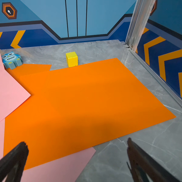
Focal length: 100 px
(1) Quick check: the small yellow cube at (71, 58) wider than 4.8 cm? True or false?
Solution: False
